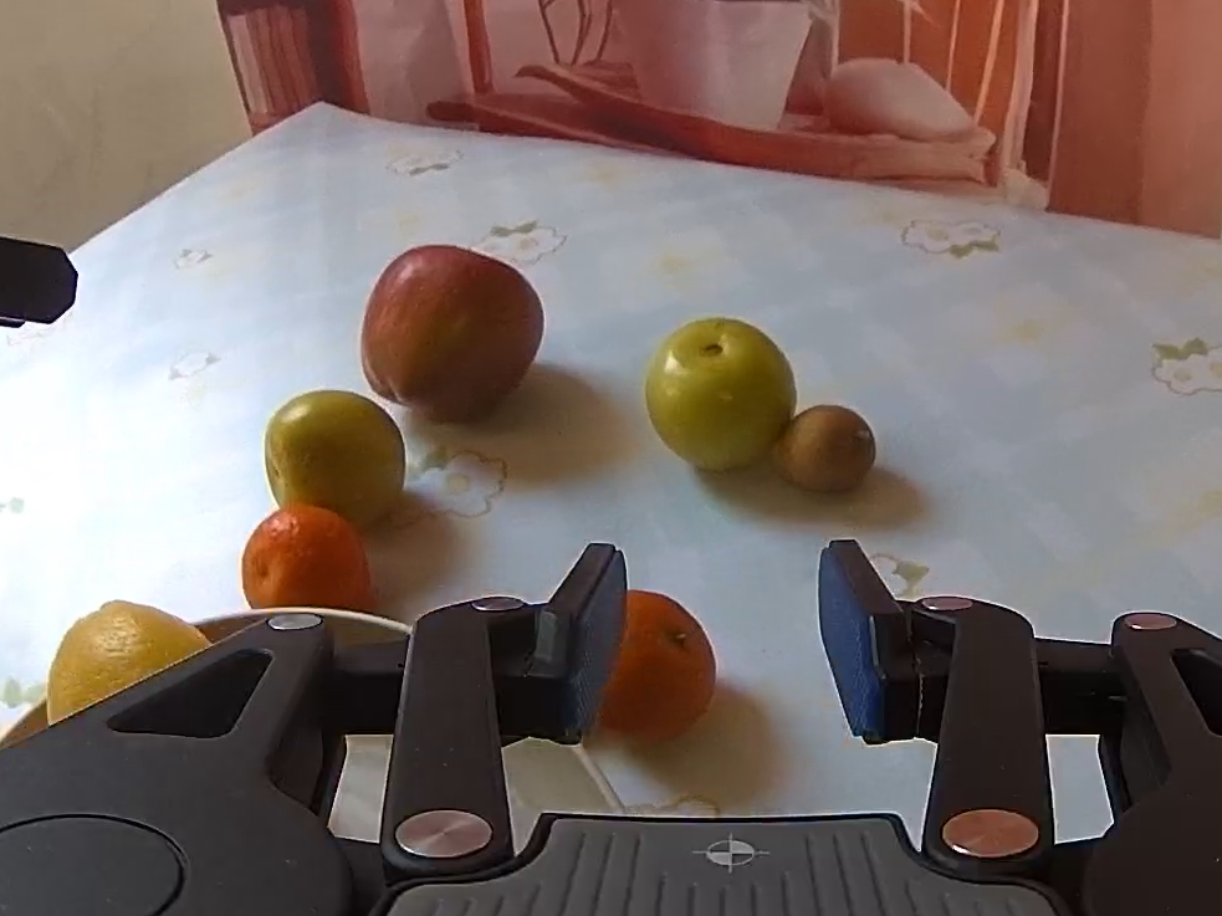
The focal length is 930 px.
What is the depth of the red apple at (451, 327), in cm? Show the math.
Real size ≈ 5.7 cm
Endpoints: (417, 409), (483, 255)
Apparent size = √((483 − 417)² + (409 − 255)²) = 168 px
Depth = focal length × real size ÷ apparent size = 930 × 5.7 ÷ 168 = 31.6 cm
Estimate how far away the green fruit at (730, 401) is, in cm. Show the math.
Real size ≈ 4.6 cm
Endpoints: (656, 351), (780, 434)
Apparent size = √((780 − 656)² + (434 − 351)²) = 149 px
Depth = focal length × real size ÷ apparent size = 930 × 4.6 ÷ 149 = 28.7 cm
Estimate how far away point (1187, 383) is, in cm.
31.5
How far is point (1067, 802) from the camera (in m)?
0.184
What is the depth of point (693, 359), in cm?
28.4
